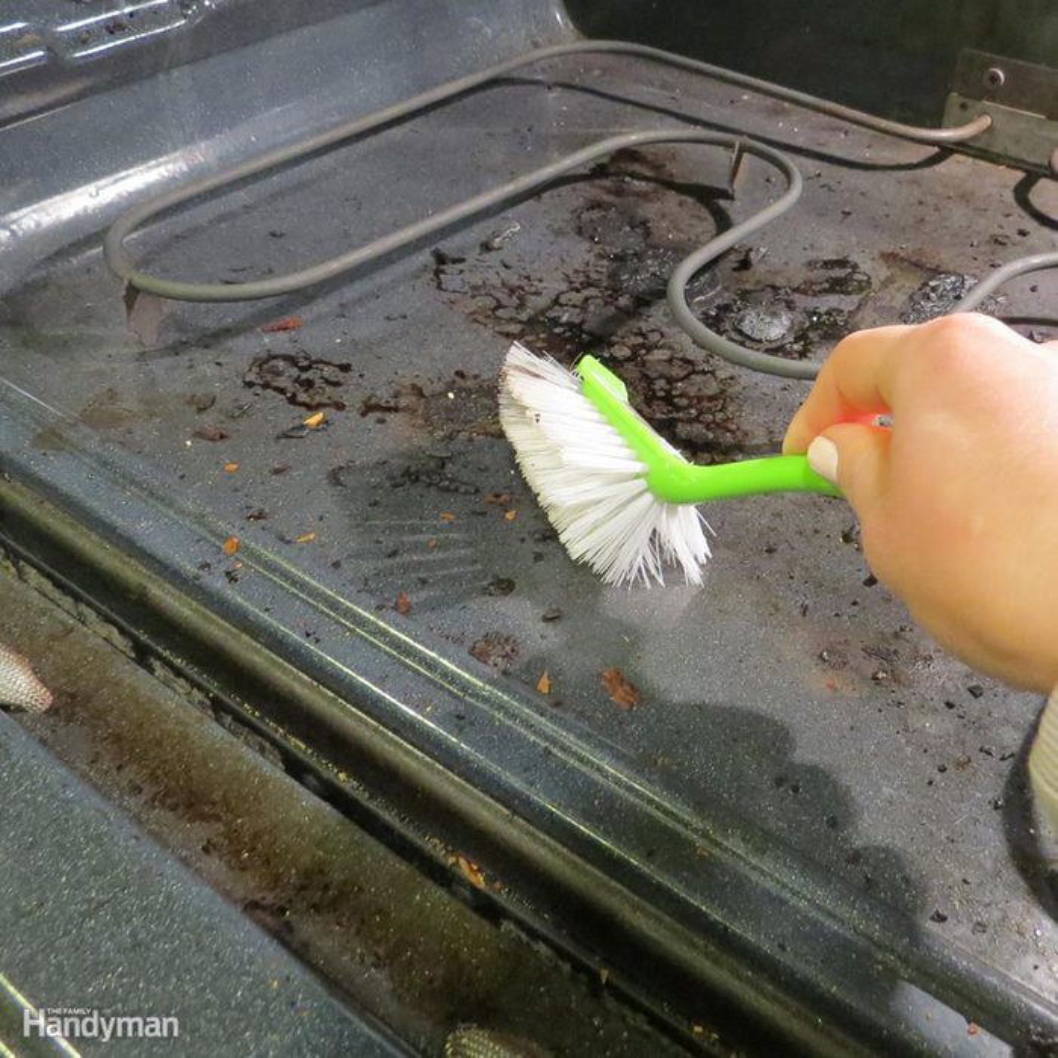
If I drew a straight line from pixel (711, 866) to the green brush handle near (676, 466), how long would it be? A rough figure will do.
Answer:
5 inches
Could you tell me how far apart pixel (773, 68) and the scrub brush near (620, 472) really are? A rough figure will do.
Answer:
17 inches
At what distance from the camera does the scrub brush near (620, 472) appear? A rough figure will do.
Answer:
21 inches
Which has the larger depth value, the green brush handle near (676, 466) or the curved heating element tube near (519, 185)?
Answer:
the curved heating element tube
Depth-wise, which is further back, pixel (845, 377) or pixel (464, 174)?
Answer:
pixel (464, 174)
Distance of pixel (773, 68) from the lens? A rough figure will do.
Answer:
34 inches
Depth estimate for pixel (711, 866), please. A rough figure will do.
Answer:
18 inches
